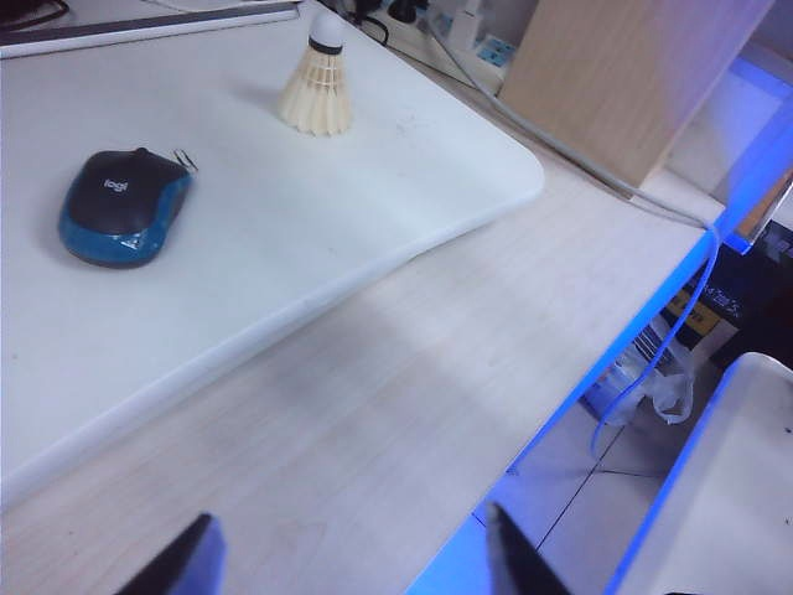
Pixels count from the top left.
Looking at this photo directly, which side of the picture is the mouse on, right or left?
left
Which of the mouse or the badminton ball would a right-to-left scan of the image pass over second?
the mouse
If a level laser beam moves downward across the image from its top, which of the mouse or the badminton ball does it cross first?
the badminton ball
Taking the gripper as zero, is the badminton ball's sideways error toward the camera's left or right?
left
